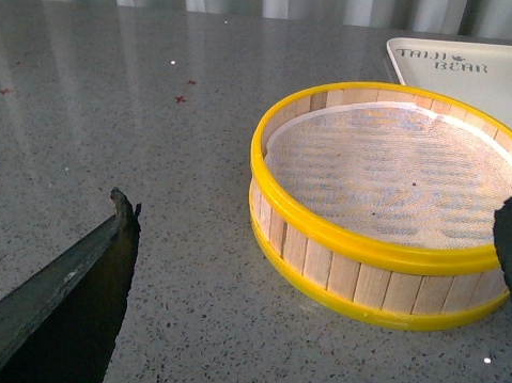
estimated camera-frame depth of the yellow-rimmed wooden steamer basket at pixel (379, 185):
13.7 inches
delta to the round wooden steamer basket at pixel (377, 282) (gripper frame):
2.0 inches right, 5.1 inches down and 3.7 inches forward
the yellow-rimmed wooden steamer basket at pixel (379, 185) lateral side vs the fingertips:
right
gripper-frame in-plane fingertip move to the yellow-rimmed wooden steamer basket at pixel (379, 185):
3.1 inches right and 5.6 inches down
